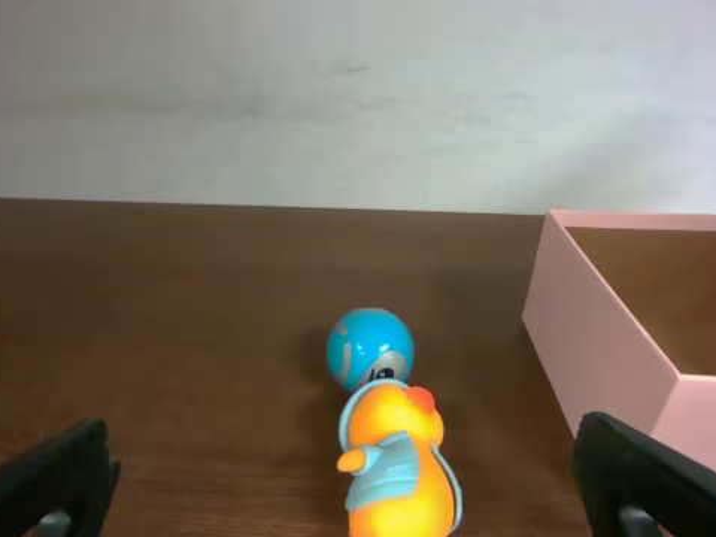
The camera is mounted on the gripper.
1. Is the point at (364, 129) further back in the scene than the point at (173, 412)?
yes
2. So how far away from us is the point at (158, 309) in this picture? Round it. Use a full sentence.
From where the picture was taken, the point at (158, 309) is about 17 inches away.
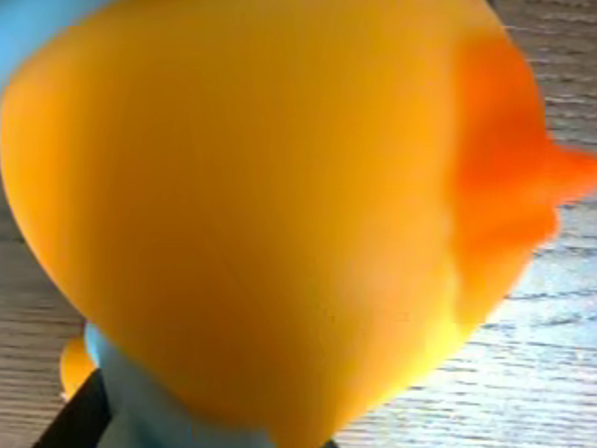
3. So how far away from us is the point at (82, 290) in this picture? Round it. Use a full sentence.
From where the picture was taken, the point at (82, 290) is about 3 inches away.
